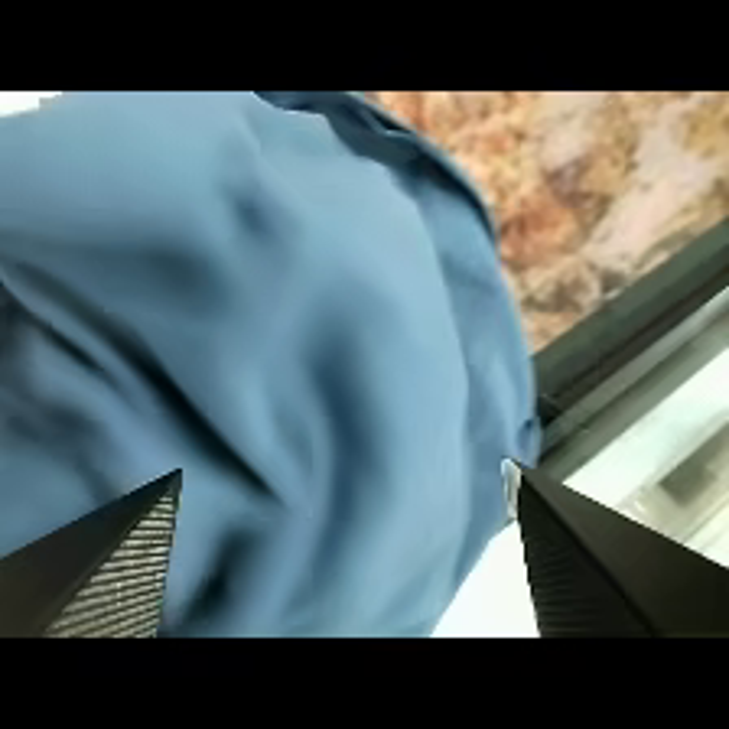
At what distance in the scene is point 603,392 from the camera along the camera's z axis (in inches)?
19.23

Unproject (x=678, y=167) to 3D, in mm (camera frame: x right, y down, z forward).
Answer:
(215, -133, 495)

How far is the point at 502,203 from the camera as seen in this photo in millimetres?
439

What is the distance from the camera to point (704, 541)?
50.6 cm

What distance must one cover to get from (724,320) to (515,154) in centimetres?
20.2

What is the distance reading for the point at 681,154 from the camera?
49.5 centimetres

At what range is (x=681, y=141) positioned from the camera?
49.3 centimetres

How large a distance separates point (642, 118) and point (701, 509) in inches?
10.02

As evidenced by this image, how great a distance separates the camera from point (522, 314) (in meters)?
0.454

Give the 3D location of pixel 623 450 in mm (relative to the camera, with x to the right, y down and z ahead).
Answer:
(174, 45, 481)

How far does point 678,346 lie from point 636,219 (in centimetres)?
9.1

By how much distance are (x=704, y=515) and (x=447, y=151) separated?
29.7 cm

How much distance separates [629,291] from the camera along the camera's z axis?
489 millimetres

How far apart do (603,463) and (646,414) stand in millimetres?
45

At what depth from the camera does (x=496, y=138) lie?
1.418 feet

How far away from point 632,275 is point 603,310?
3.1 cm

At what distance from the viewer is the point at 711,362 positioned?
516 mm

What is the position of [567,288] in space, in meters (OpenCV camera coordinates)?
(0.136, -0.053, 0.466)
